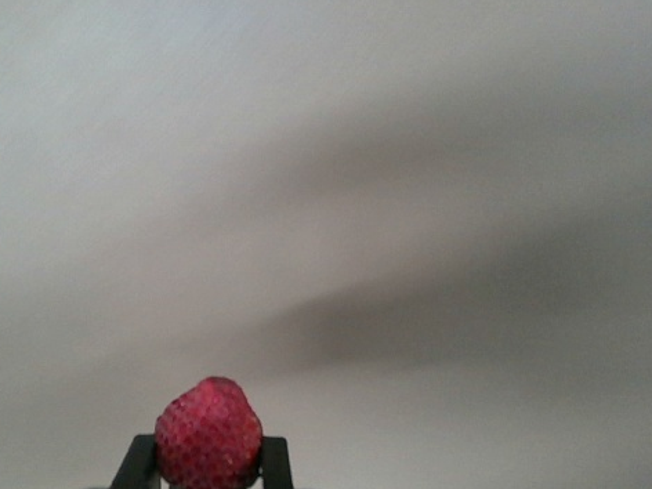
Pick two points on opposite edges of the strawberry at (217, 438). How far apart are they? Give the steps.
Physical size ≈ 3.1 cm
Opposite edges: (161, 475), (256, 414)
Size in pixels = √((256 - 161)² + (475 - 414)²) = 113 px
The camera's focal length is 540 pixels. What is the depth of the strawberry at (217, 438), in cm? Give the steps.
Depth = focal length · physical size / size in pixels = 540 · 3.1 / 113 = 14.8 cm
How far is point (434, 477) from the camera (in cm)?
26.3
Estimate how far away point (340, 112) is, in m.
0.215
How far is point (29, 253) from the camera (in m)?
0.251
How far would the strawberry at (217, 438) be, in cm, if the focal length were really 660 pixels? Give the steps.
Depth = focal length · physical size / size in pixels = 660 · 3.1 / 113 = 18.1 cm
